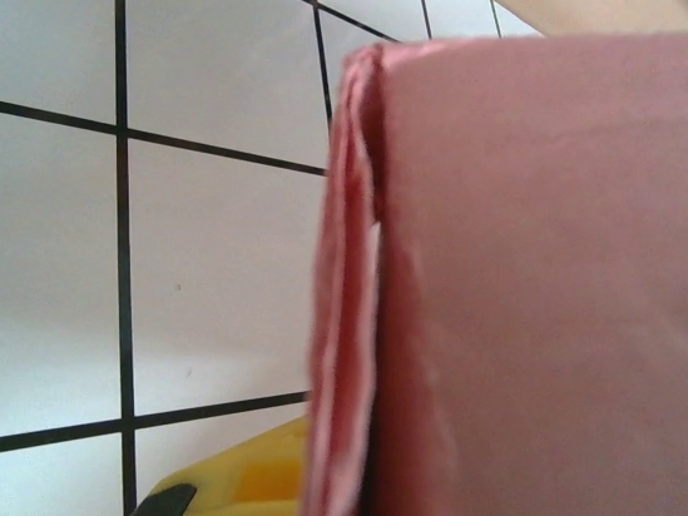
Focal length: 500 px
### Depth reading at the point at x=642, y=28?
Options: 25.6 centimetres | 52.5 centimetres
52.5 centimetres

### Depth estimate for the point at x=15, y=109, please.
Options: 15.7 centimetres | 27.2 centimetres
15.7 centimetres

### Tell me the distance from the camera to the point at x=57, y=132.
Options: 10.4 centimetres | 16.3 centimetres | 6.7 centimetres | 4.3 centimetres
16.3 centimetres

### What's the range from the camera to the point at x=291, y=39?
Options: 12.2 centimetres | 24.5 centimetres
24.5 centimetres

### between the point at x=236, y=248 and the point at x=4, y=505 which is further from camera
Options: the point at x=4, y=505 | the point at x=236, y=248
the point at x=236, y=248

